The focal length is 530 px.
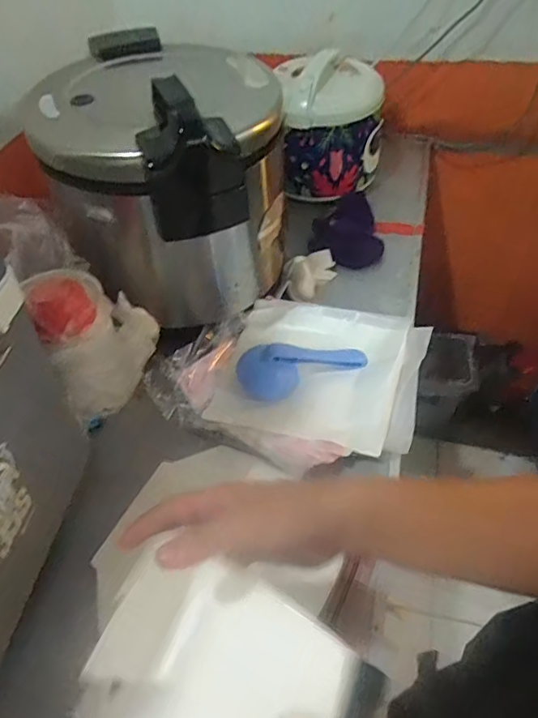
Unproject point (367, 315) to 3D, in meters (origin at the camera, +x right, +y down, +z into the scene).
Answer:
(0.166, -0.073, 0.895)

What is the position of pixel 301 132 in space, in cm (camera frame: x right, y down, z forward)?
(6.4, -44.0, 102.8)

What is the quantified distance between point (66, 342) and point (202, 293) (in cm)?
25.9

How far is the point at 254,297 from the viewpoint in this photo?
2.923 ft

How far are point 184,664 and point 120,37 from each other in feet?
2.835

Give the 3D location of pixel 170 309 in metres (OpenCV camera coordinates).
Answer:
(-0.170, -0.086, 0.913)

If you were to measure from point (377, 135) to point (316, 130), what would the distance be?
186mm

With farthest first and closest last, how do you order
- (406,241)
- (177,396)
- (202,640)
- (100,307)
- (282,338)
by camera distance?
(406,241) → (282,338) → (177,396) → (100,307) → (202,640)

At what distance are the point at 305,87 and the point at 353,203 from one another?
246mm

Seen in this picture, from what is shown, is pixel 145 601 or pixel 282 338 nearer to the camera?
pixel 145 601

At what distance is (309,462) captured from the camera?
727mm

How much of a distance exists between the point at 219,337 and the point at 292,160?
438 millimetres

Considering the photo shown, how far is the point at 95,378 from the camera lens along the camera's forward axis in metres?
0.707

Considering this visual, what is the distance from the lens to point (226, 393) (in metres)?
0.835

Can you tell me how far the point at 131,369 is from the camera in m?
0.771

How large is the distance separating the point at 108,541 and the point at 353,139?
2.845 feet

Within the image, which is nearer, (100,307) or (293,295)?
(100,307)

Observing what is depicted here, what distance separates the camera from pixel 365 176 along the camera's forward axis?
1144mm

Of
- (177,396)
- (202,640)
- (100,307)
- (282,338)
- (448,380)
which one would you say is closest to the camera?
(202,640)

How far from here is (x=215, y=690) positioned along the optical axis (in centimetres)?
41.0

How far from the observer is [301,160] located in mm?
1084

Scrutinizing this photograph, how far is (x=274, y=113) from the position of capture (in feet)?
2.499

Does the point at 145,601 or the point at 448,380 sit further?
the point at 448,380
